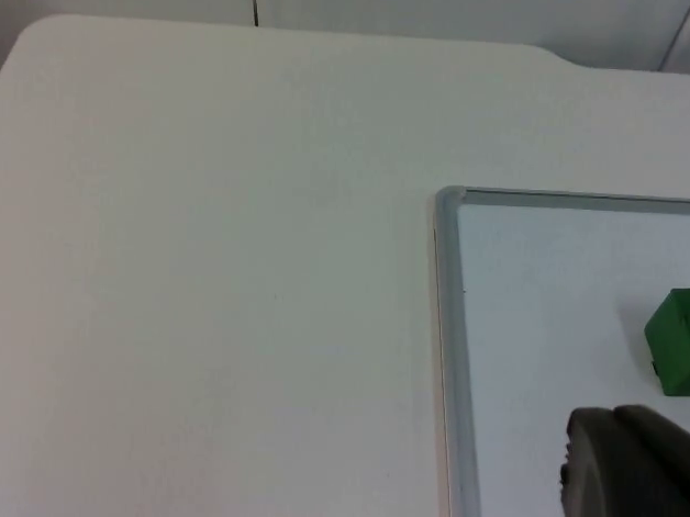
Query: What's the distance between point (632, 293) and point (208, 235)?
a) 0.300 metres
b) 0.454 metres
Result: a) 0.300 metres
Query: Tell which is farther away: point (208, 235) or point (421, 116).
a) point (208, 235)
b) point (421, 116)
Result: b) point (421, 116)
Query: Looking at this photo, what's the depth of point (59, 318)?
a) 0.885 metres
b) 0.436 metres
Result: b) 0.436 metres
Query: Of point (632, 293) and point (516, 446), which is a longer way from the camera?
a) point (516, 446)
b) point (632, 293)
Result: b) point (632, 293)
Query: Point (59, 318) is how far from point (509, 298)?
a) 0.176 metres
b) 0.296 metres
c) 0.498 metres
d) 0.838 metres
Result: b) 0.296 metres
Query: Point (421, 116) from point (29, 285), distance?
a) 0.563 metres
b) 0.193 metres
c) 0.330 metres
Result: c) 0.330 metres
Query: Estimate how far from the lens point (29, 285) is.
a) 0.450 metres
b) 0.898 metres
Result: a) 0.450 metres
